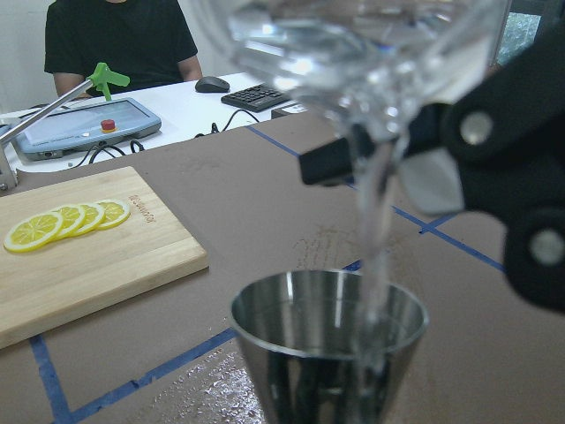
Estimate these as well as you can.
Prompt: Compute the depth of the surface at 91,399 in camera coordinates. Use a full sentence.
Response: From the look of it, the surface at 91,399 is 28.9 centimetres from the camera.

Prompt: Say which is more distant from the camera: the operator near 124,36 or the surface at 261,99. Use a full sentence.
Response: Looking at the operator near 124,36 and the surface at 261,99, the one further back is the operator near 124,36.

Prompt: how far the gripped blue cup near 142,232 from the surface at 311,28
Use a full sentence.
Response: No gripped blue cup in view, so I can't say.

